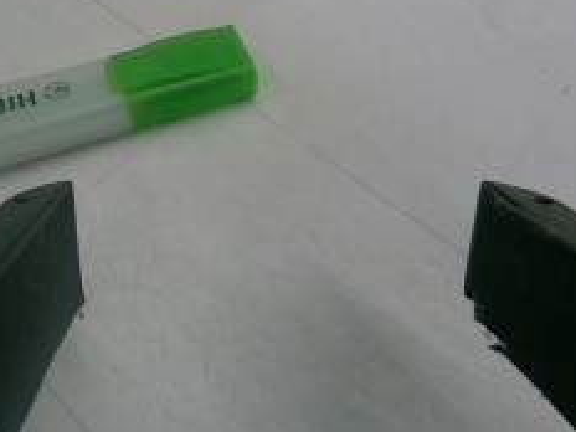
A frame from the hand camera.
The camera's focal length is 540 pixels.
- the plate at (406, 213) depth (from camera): No plate in view.
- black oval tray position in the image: No black oval tray visible.
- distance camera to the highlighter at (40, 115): 0.14 metres.
